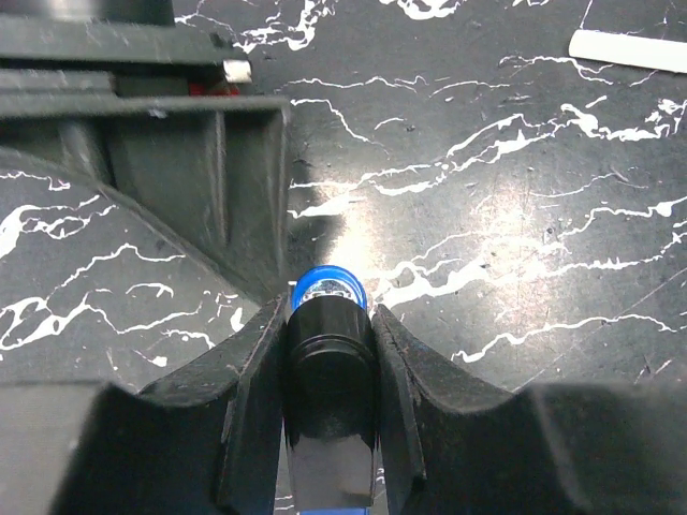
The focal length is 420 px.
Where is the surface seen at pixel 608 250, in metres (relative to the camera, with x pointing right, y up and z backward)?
(0.134, 0.005, -0.206)

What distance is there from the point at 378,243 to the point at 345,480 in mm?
117

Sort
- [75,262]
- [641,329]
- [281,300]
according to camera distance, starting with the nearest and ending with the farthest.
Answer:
[281,300]
[641,329]
[75,262]

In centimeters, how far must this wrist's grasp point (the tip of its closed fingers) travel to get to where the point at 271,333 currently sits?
4.1

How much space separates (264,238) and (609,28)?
21.4 centimetres

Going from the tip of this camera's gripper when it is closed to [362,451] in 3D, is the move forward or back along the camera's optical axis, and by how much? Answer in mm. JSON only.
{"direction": "back", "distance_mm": 19}

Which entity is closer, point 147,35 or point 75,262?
point 147,35

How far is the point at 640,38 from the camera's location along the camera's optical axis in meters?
0.216

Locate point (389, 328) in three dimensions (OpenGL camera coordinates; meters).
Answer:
(0.015, -0.019, -0.115)

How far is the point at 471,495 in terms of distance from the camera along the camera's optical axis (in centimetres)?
5.2

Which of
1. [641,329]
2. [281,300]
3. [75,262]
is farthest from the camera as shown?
[75,262]

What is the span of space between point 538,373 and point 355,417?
124mm

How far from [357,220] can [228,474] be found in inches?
6.52

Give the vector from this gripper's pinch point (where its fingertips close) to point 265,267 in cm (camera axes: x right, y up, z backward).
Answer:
(-2.5, 1.6, -1.2)

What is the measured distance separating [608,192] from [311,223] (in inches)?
5.94

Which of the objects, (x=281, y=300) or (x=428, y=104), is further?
(x=428, y=104)

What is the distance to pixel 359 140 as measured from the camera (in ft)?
0.746

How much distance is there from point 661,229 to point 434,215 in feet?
0.362

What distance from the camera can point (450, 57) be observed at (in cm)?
22.7

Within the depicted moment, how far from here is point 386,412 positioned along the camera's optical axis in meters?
0.109

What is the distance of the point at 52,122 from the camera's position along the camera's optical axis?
0.374 feet

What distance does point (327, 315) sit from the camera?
5.15 inches

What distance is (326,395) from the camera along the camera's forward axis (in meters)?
0.118

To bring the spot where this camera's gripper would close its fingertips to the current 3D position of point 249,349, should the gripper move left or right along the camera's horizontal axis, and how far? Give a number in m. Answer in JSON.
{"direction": "left", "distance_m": 0.018}

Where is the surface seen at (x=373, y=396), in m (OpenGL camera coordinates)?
(0.011, -0.039, -0.120)

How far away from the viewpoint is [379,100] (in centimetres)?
22.9
